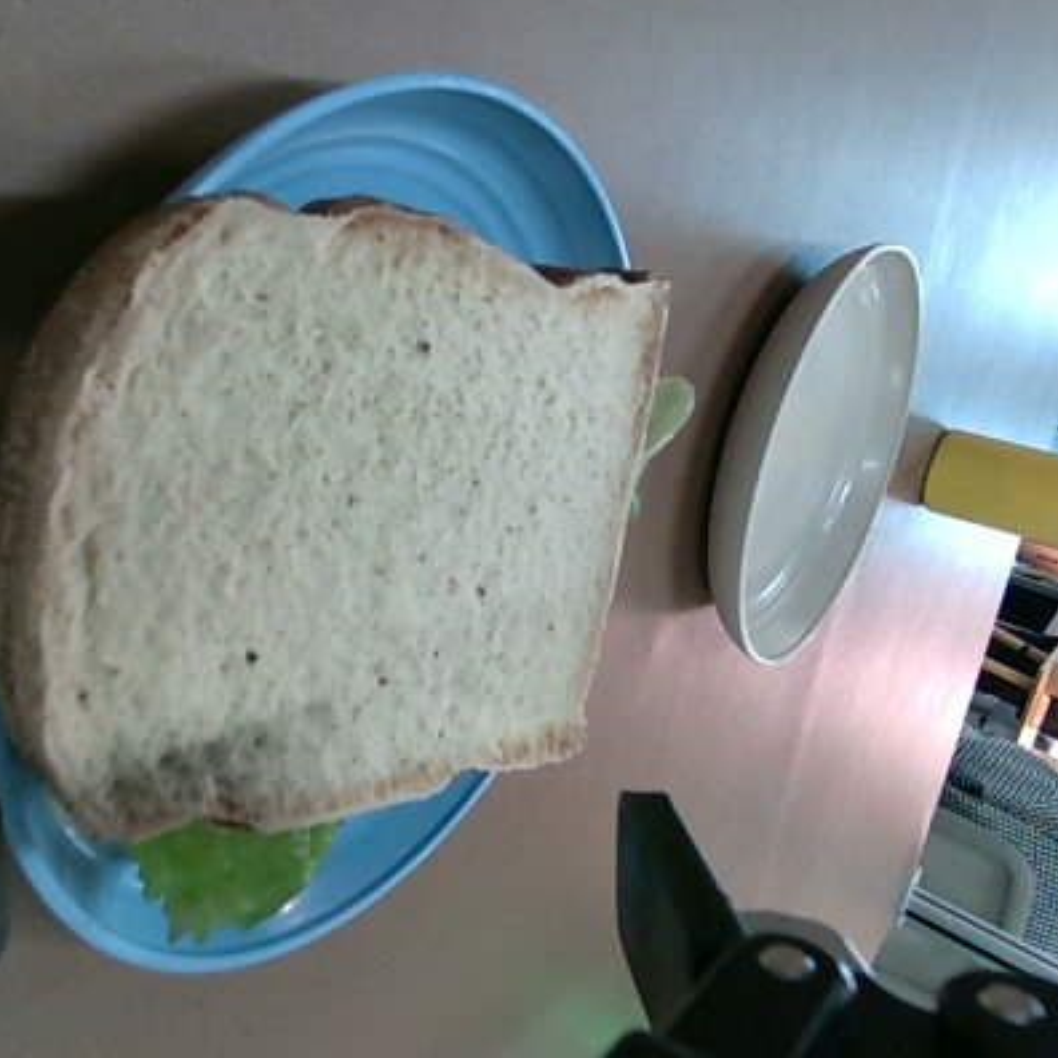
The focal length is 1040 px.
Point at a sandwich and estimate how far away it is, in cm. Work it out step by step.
Position in the image: (321, 524)
Endpoints: (243, 826), (372, 200)
Span in the image = √((372 - 243)² + (826 - 200)²) = 639 px
Real span ≈ 10.3 cm
Distance from the camera = focal length × real span / span in the image = 1040 × 10.3 / 639 = 16.8 cm
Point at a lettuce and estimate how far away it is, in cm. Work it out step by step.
Position in the image: (228, 872)
Endpoints: (151, 900), (331, 840)
Span in the image = √((331 - 151)² + (900 - 840)²) = 190 px
Real span ≈ 3.5 cm
Distance from the camera = focal length × real span / span in the image = 1040 × 3.5 / 190 = 19.2 cm
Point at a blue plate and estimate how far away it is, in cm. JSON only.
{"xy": [428, 137], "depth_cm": 22.0}
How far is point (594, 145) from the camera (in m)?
0.299
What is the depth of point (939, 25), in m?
0.505
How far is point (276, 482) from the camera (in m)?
0.159
